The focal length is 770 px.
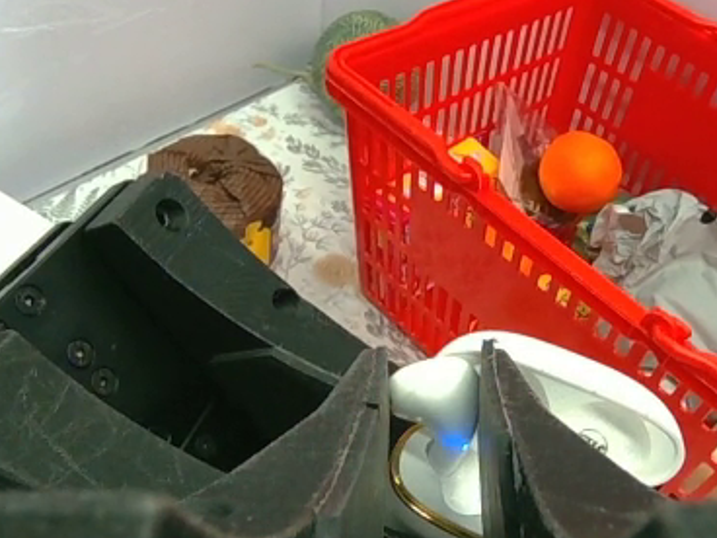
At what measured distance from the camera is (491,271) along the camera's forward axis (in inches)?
19.74

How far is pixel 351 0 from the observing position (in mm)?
911

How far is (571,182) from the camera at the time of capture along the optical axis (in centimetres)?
67.2

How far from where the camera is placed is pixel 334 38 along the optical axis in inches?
31.55

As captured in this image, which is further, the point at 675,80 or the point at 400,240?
the point at 675,80

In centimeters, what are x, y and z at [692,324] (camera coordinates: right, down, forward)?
(24.1, 4.0, 52.9)

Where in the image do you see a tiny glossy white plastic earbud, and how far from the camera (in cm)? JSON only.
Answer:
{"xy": [447, 416], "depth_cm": 14.6}

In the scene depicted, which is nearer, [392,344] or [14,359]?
[14,359]

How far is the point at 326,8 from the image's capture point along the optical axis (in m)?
0.947

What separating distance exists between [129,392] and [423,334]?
1.584 ft

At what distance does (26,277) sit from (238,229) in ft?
1.444

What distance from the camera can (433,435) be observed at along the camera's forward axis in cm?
14.9

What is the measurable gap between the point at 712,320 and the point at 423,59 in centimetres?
28.9

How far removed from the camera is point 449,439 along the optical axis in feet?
0.484

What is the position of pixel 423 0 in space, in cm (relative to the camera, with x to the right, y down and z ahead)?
(7.3, -29.4, 83.5)

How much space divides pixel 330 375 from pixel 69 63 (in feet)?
2.217

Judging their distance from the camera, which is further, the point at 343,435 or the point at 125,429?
the point at 125,429

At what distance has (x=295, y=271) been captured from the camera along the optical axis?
2.351ft
